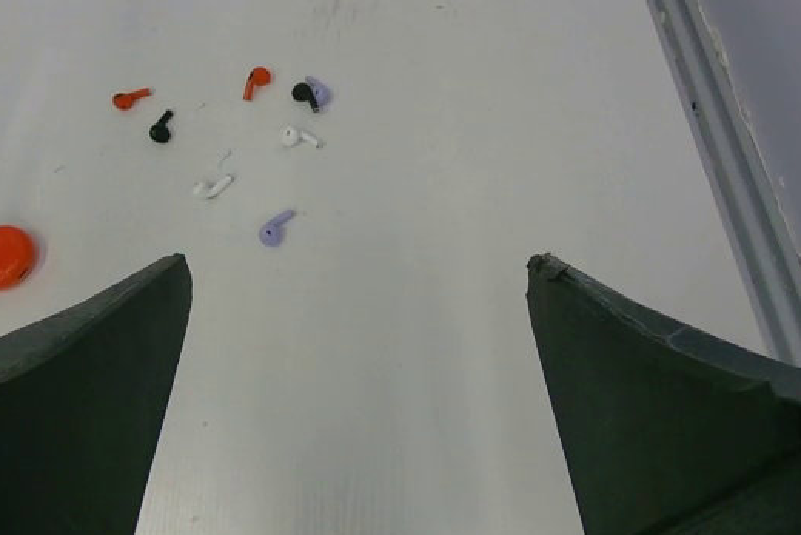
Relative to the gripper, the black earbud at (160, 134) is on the left.
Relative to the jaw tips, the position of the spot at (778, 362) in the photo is lower.
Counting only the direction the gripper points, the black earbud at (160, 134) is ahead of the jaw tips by 0.265 m.
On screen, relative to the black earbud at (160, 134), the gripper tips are lower.
